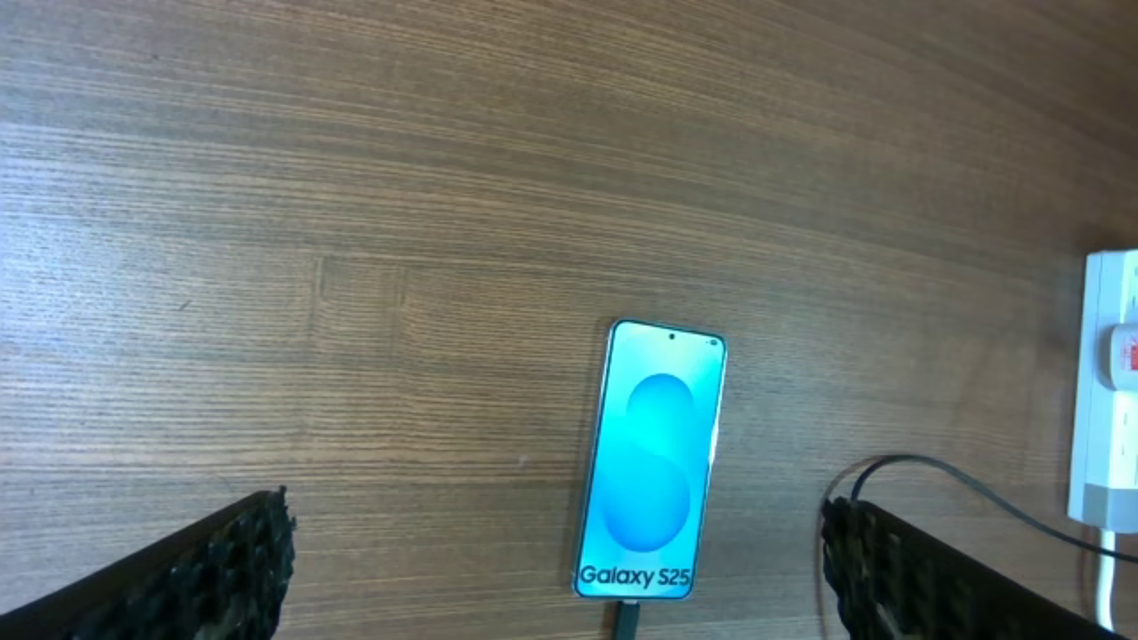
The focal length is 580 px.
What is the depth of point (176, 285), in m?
0.245
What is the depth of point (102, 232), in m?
0.237
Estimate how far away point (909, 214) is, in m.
0.379
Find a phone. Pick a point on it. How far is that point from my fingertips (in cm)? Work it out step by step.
Where the fingertips would meet: pixel (564, 525), depth: about 9.5 cm
Phone: pixel (665, 363), depth: about 30.9 cm
Forward = object depth - fingertip depth = 30.9 - 9.5 = 21.4 cm
Right of the fingertips: about 5.2 cm
Down from the fingertips: about -1.1 cm
Total distance = sqrt(forward^2 + right^2 + down^2) = sqrt(21.4^2 + 5.2^2 + (-1.1)^2) = 22.1 cm
